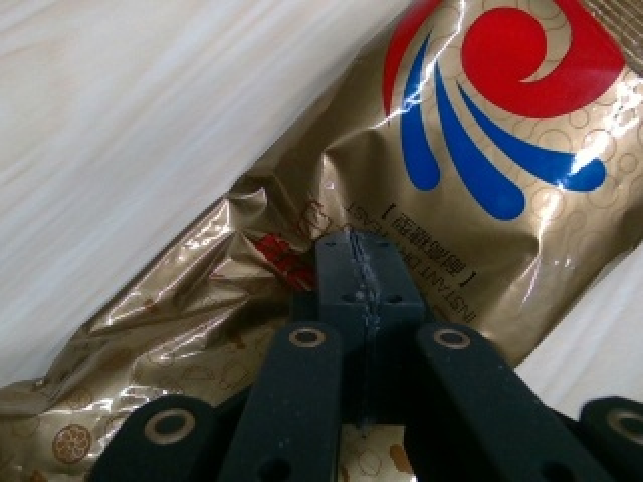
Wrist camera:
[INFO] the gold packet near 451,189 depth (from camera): 8.9 centimetres.
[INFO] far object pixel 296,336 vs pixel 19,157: Pixel 19,157.
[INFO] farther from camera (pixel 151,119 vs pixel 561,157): Pixel 151,119.
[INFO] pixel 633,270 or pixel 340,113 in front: Pixel 340,113.
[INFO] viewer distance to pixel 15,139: 11.7 centimetres.
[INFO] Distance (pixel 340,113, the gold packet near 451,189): 2.9 centimetres.
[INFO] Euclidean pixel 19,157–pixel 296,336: 9.8 centimetres.
